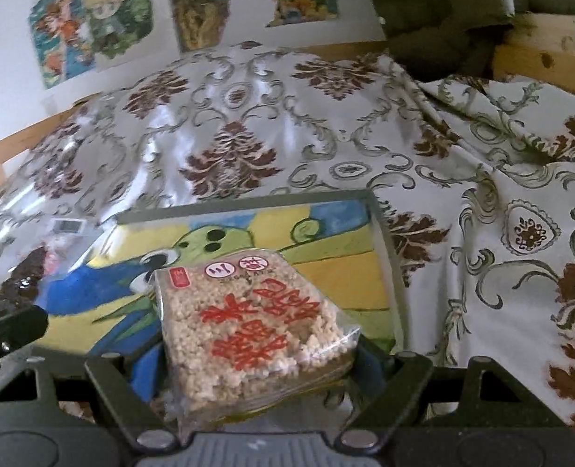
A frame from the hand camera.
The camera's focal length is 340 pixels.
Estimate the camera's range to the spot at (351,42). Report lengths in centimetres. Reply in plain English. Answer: Looking through the camera, the spot at (351,42) is about 98.7 centimetres away.
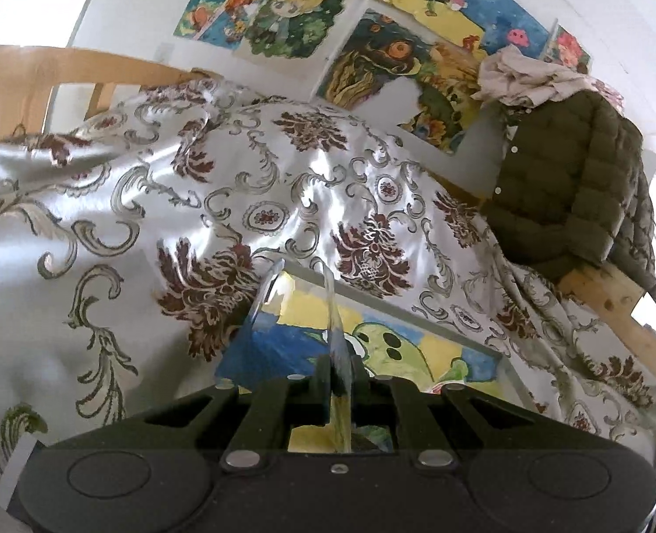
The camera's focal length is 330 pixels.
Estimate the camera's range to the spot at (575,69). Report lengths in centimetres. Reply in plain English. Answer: Looking through the camera, the spot at (575,69) is about 89.2 centimetres away.
